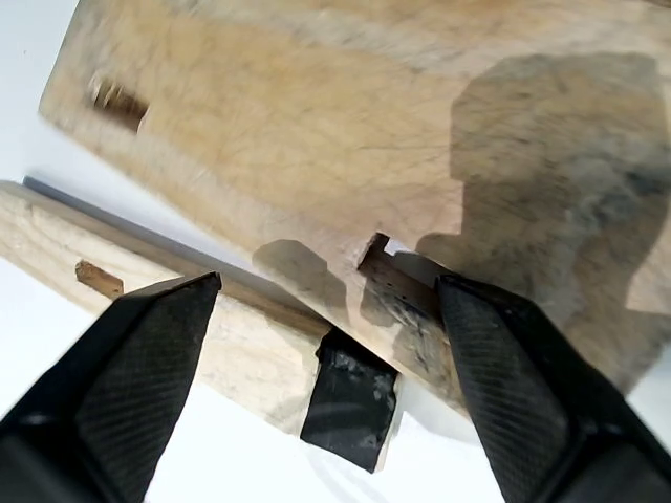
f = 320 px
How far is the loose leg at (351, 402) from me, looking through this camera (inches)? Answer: The estimated depth of the loose leg at (351, 402) from the camera is 4.4in.
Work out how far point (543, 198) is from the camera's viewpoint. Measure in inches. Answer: Point (543, 198) lies at roughly 3.1in from the camera.
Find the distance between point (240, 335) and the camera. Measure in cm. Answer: In camera coordinates, point (240, 335) has a depth of 12.6cm.
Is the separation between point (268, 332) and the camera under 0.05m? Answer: no
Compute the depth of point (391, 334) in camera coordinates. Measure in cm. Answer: Looking through the camera, point (391, 334) is about 9.4cm away.
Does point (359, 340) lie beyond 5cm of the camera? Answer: yes
